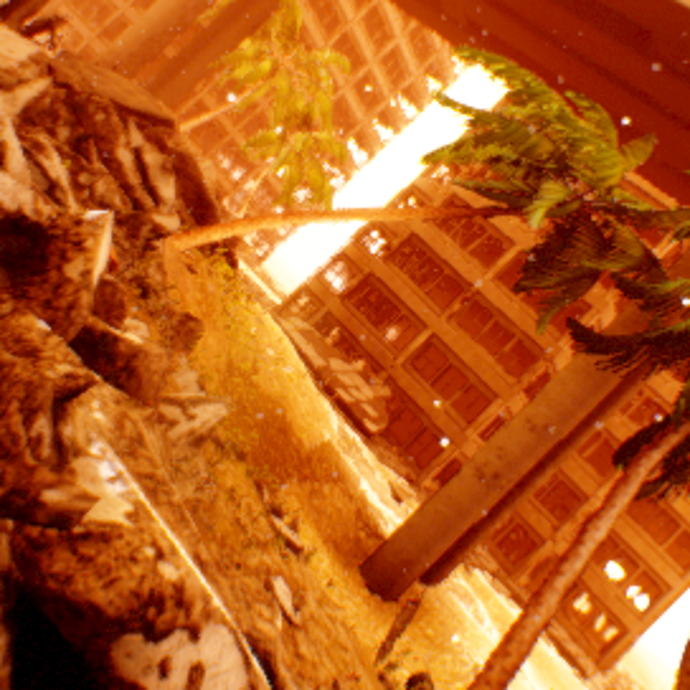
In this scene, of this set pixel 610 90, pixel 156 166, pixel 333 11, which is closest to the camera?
pixel 156 166

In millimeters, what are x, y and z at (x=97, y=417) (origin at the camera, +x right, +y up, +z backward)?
(-1713, -468, -5672)

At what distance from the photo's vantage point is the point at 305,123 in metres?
36.7

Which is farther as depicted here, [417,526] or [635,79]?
[635,79]

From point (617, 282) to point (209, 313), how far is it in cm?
1014

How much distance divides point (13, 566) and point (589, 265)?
1454 cm

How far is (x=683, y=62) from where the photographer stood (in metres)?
24.8

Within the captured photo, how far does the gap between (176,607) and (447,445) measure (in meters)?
35.2

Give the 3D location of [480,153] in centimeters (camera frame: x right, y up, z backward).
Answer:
(312, 449, -1839)

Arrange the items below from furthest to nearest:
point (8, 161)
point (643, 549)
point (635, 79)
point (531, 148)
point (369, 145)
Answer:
point (369, 145) → point (643, 549) → point (635, 79) → point (531, 148) → point (8, 161)

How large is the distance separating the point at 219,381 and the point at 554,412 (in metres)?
9.55

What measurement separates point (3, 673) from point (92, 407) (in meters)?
2.41

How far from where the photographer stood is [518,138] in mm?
16662

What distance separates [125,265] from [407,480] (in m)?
25.8

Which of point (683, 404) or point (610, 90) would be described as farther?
point (610, 90)

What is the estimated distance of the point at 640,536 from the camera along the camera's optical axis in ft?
144

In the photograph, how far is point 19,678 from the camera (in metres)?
4.08

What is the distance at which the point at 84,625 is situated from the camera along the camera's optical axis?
365 centimetres

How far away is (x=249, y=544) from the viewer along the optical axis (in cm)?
799

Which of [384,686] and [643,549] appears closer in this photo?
[384,686]

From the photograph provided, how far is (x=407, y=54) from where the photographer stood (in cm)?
6405

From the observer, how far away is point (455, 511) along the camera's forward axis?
23.6 meters

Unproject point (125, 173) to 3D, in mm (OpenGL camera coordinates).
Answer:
(-3914, 3098, -14118)
